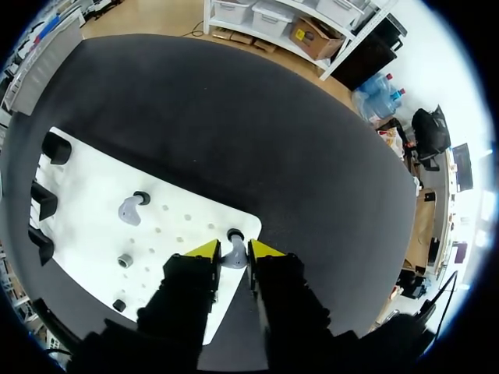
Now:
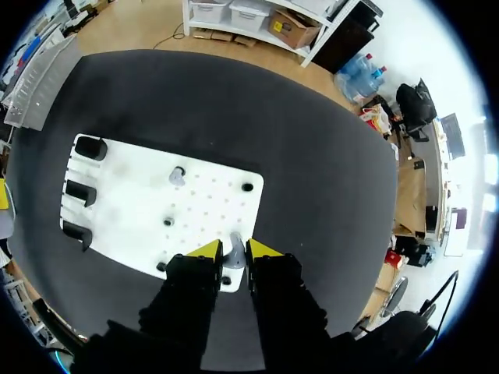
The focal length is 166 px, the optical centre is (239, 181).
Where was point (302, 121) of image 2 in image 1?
[326, 142]
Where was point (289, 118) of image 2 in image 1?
[310, 136]
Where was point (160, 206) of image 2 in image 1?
[117, 236]
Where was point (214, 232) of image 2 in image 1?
hidden
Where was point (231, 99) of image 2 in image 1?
[233, 98]
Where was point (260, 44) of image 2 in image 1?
[280, 50]
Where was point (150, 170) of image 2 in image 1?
[109, 187]
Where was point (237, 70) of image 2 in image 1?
[247, 62]
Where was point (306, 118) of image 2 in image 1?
[332, 139]
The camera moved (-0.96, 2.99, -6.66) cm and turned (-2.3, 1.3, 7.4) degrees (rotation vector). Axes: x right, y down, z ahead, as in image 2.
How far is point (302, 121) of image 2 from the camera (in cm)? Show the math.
Same point in image 1: (326, 142)
Lens distortion: too large to triangulate
Depth by eye ≈ 22.6 cm
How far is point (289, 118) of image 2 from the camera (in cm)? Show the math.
Same point in image 1: (310, 136)
Lens distortion: too large to triangulate
Depth by eye ≈ 22.2 cm
